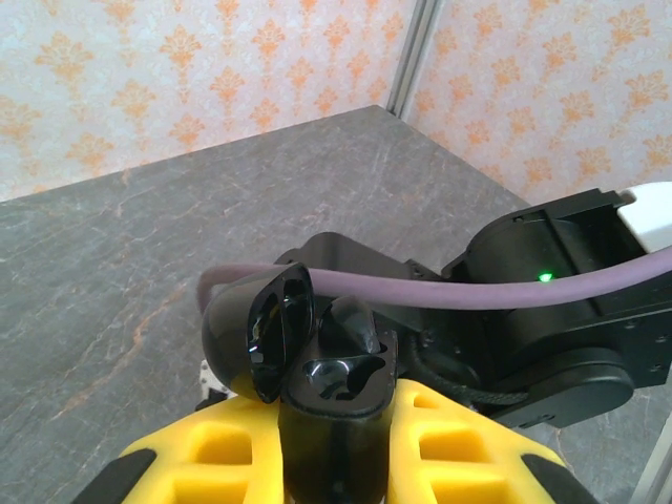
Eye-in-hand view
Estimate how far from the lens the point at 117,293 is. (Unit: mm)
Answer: The depth is 455 mm.
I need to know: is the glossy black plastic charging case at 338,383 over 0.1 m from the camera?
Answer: no
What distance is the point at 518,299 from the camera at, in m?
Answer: The depth is 0.136 m.
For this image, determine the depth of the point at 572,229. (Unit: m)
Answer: Close to 0.173 m.
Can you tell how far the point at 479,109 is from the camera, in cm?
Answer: 80.5 cm.
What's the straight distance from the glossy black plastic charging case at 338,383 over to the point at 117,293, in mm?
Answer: approx 445 mm
